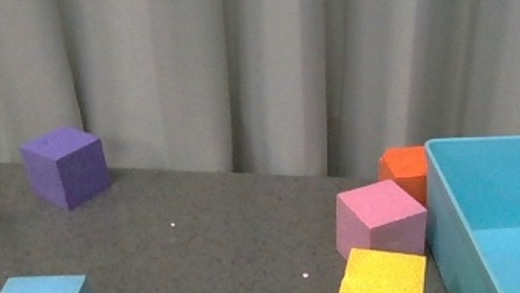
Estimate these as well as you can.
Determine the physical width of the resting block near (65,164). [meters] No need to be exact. approx. 0.08 m
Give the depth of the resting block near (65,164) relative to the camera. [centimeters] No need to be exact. approx. 62 cm
